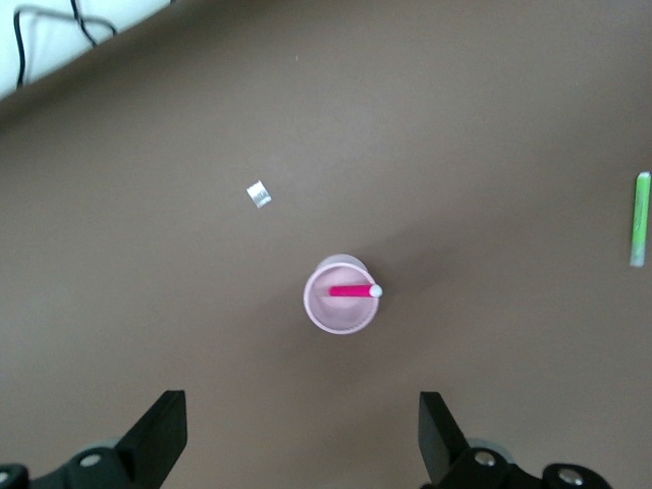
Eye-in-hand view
the surface at [172, 139] distance from lens (centimeters) = 55
depth to the surface at [84, 403] (centimeters) = 60
the surface at [302, 149] camera distance (centimeters) = 55
lens-to-surface at [575, 108] distance (centimeters) = 54
the surface at [393, 32] camera distance (centimeters) = 53
the surface at [422, 172] z-depth (centimeters) = 55
distance from the surface at [422, 172] to the surface at [302, 149] (centimeters) = 17
